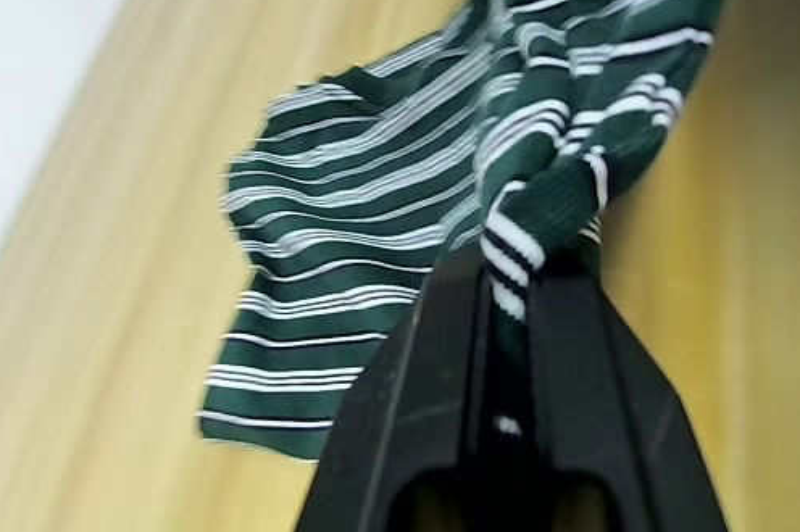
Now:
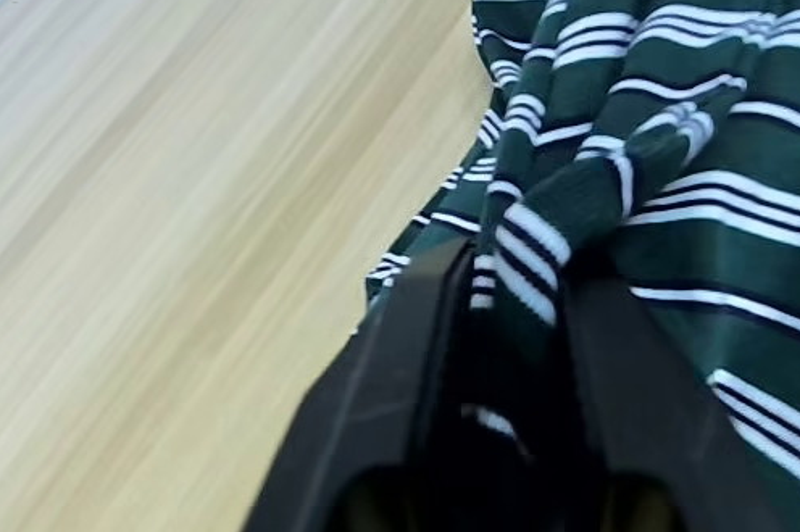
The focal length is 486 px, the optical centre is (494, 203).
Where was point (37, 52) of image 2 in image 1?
[42, 301]
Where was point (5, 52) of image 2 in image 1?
[14, 311]
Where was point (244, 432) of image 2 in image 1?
[283, 520]
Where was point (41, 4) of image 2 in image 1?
[30, 259]
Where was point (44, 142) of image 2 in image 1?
[73, 373]
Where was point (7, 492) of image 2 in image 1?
out of view
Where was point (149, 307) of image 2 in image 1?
[193, 464]
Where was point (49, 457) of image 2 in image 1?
out of view
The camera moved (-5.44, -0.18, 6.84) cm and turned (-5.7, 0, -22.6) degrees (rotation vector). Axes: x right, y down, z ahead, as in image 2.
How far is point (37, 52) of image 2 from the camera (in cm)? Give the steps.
In image 1: (42, 301)
Lens distortion: small
Corrected for the turn = (42, 301) rotated by (5.7, 0, 22.6) degrees = (47, 72)
Disparity in y = 72 - 52 = 20 px
Pixels from centre = 72 - 203 = -131 px
Depth = (focal length · move down - pixels from centre · move ahead) / disparity = (486 · (-0.18) - (-131) · 6.84) / 20 = (-87.48 - (-896.04)) / 20 = 808.56 / 20 = 40.4 cm
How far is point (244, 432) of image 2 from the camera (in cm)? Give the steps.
In image 1: (283, 520)
Lens distortion: small
Corrected for the turn = (283, 520) rotated by (5.7, 0, 22.6) degrees = (202, 358)
Disparity in y = 358 - 432 = -74 px
Pixels from centre = 358 - 203 = 155 px
Depth = (focal length · move down - pixels from centre · move ahead) / disparity = (486 · (-0.18) - 155 · 6.84) / (-74) = (-87.48 - 1060.2) / (-74) = -1147.68 / (-74) = 15.5 cm
